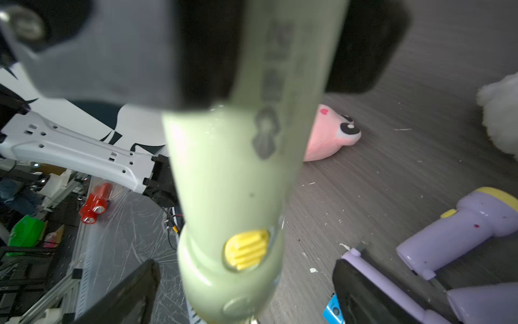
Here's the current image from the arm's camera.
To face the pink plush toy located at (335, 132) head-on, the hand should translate 135 millimetres right and 0 millimetres up.
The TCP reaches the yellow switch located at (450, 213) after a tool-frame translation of 236 millimetres right, 56 millimetres down and 106 millimetres forward.
